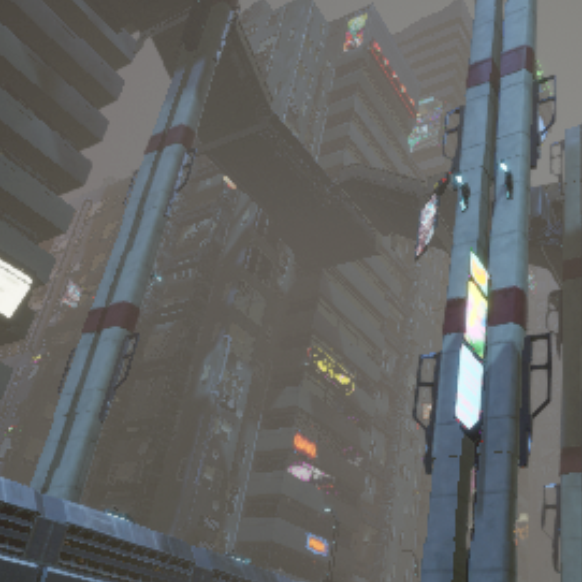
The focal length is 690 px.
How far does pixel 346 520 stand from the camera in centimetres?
4668

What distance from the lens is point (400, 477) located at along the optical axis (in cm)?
5941

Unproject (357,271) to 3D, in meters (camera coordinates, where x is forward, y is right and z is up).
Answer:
(54.98, 5.51, 1.30)

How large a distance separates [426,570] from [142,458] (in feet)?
99.6

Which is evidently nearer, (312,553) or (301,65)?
(312,553)

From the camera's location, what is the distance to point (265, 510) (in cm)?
4274

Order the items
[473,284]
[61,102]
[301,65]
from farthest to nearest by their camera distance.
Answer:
[301,65], [61,102], [473,284]

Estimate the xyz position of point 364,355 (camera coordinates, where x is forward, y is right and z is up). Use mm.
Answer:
(53149, 5814, -5099)

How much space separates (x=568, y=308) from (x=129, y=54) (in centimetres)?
2898

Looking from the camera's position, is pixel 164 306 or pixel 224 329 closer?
pixel 224 329

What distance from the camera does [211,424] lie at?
132 feet

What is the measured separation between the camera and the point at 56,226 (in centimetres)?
3728

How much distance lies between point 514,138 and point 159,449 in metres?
27.6

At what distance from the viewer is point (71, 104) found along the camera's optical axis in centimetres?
3994

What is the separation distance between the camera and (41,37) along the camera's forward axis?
132 feet

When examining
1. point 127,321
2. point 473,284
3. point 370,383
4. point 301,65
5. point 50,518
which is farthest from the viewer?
point 301,65

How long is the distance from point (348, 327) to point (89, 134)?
71.5ft

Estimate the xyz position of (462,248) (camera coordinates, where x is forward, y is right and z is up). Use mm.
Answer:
(18793, 4772, 1148)

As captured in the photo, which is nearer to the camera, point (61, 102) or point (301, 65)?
point (61, 102)

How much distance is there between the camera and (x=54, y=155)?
3828 centimetres

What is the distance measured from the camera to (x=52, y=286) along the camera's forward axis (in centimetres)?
5865

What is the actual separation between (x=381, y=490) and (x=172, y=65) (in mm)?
36519

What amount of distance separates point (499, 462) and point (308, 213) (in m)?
33.4
